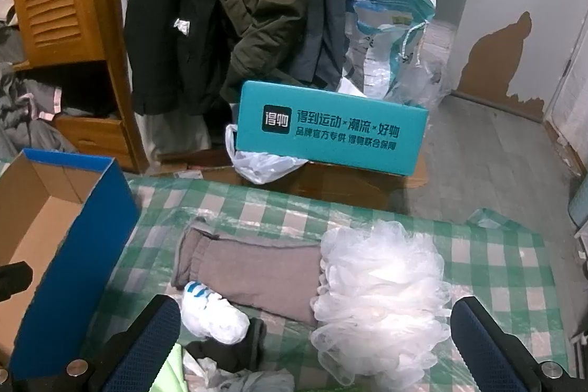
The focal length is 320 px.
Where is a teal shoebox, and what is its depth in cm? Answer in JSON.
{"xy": [330, 127], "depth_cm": 56.8}
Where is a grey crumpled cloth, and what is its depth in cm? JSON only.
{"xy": [256, 390], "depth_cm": 26.8}
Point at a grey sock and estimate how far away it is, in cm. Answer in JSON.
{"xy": [251, 269], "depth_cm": 35.3}
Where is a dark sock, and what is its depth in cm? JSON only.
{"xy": [235, 350], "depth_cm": 28.9}
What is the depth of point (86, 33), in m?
0.59
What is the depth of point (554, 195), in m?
1.14
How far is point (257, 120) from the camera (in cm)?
57.0
